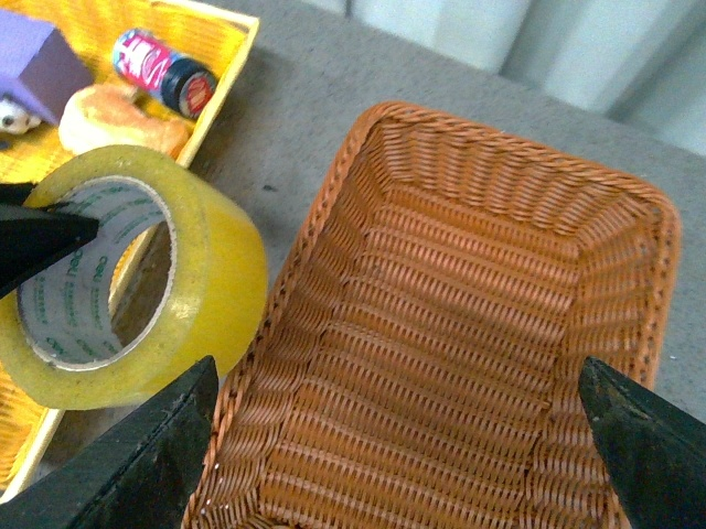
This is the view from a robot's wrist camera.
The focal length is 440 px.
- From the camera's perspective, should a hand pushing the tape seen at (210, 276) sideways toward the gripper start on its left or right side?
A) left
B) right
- A)
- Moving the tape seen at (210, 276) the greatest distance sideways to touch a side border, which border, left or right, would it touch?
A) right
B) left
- A)
